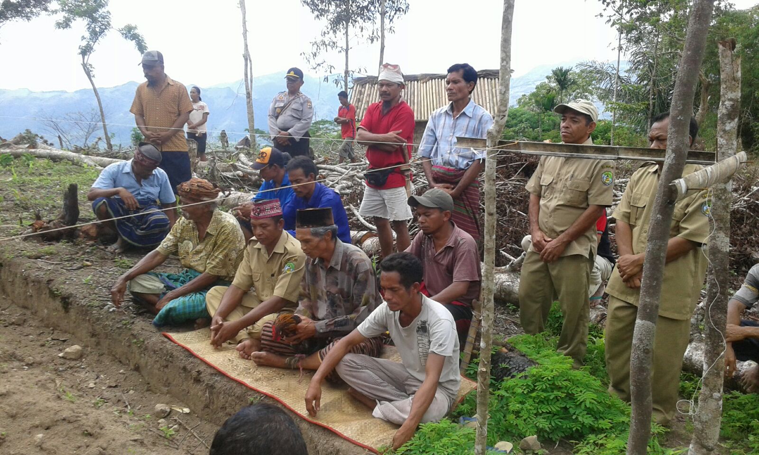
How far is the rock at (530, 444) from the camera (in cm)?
302.3
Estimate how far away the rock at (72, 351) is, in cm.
469.1
